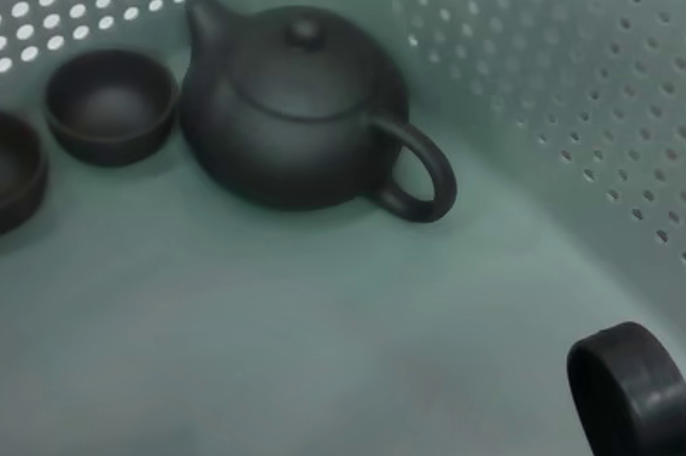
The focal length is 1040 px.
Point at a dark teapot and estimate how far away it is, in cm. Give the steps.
Pixel: (294, 101)
Edge pixels: (182, 96), (407, 117)
Apparent size = sqrt((407 - 182)^2 + (117 - 96)^2) = 226 px
Actual size ≈ 8.2 cm
Distance from the camera = focal length * actual size / apparent size = 1040 * 8.2 / 226 = 37.7 cm
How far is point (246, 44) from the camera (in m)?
0.379
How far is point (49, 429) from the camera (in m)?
0.323
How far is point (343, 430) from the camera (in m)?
0.328
